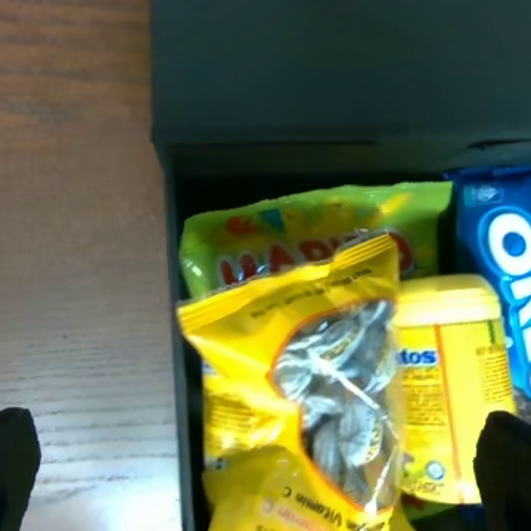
**Question:** Is the gripper's aim off the green packet seen at (272, 244) by no more than 2 cm?
A) Yes
B) No
**Answer:** A) Yes

**Question:** How far is the blue Oreo pack seen at (514, 316) from my fingertips?
A) 10.3 cm
B) 16.0 cm
C) 6.7 cm
D) 4.3 cm
**Answer:** B) 16.0 cm

**Question:** Would the gripper still be short of the green packet seen at (272, 244) after advancing 8 cm in the direction it points?
A) Yes
B) No
**Answer:** A) Yes

